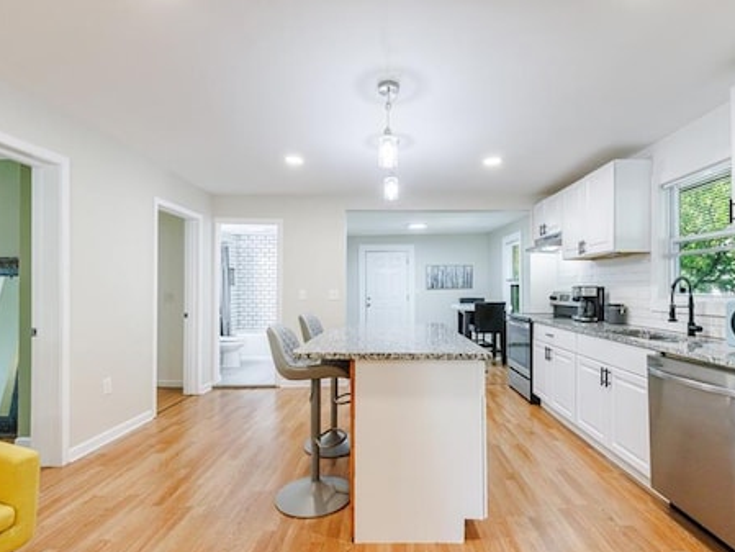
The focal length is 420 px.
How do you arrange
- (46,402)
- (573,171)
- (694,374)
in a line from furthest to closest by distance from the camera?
1. (573,171)
2. (46,402)
3. (694,374)

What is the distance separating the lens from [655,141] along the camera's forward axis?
3.21 meters

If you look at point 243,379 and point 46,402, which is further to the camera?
point 243,379

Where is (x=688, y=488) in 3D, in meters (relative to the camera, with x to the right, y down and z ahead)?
(1.56, 1.03, 1.94)

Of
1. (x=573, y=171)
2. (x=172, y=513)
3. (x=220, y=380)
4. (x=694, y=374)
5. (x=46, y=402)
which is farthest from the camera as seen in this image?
(x=220, y=380)

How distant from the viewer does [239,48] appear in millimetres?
2070

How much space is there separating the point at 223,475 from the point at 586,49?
3145 millimetres

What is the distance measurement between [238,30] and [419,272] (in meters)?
7.05

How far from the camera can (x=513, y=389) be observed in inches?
187

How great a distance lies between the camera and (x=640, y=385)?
2391mm

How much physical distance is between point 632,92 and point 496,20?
1193 mm

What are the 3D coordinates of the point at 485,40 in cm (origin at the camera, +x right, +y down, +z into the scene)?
(55, -109, 194)

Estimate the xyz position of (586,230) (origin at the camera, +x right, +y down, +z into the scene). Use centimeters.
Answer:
(196, -41, 366)

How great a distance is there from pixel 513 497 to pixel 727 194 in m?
2.35

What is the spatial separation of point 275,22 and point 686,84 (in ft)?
7.39

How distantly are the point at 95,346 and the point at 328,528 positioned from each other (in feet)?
7.39

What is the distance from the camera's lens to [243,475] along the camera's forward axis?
2.69 meters

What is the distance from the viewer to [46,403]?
2881 millimetres

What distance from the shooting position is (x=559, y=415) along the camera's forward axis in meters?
3.57

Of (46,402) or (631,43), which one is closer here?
(631,43)

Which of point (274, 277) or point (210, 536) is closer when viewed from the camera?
point (210, 536)

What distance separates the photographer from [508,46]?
6.52 ft

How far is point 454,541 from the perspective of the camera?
1.91 meters
